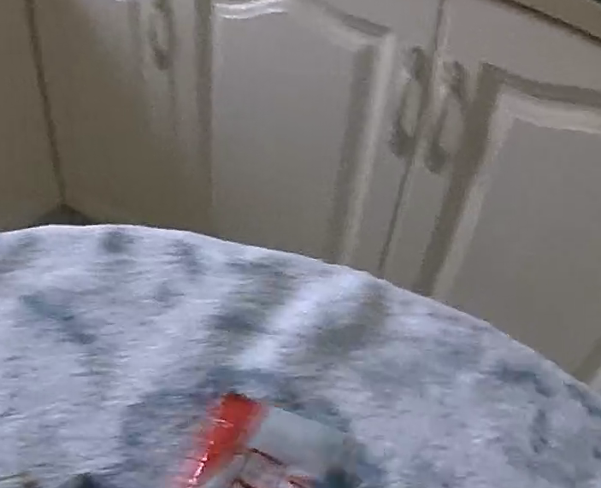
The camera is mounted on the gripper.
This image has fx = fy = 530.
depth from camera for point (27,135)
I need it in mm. 1047 mm or so.
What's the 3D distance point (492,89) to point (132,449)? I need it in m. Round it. My estimate is 0.53 m.
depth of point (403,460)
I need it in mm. Roughly 130 mm.
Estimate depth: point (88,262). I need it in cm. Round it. About 17 cm from the camera.
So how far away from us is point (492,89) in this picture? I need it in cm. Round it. I'd estimate 53 cm.
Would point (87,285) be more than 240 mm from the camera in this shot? no
